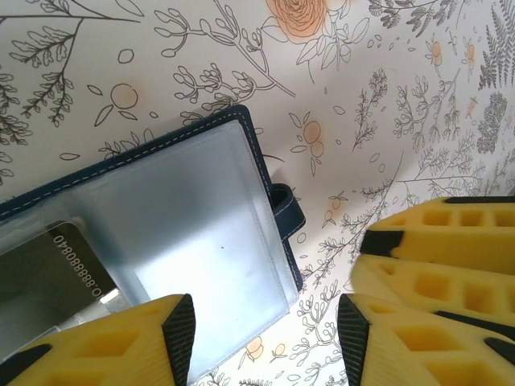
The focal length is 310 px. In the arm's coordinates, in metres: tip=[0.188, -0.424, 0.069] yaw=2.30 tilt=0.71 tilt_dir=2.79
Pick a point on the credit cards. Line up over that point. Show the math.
Credit cards: pixel (52, 277)
Spot straight below the gripper: (202, 267)
Error right in the image: about -0.051 m
Error up in the image: about 0.009 m (measured in the arm's xy plane; from this camera angle, the point appears below the landing spot)
Image right, in the arm's axes = (cos(yaw), sin(yaw)) = (cos(2.30), sin(2.30)) = (-0.666, 0.746)
Image up, in the arm's axes = (-sin(yaw), cos(yaw)) = (-0.746, -0.666)
Move = error right * image right + error up * image up = -0.051 * (-0.666, 0.746) + 0.009 * (-0.746, -0.666) = (0.027, -0.044) m
Goal = tip + move = (0.188, -0.424) + (0.027, -0.044) = (0.215, -0.468) m
Length of the move = sqrt(0.027^2 + (-0.044)^2) = 0.052 m
Lined up before the move (within 0.02 m)? 0.052 >= 0.02, so no
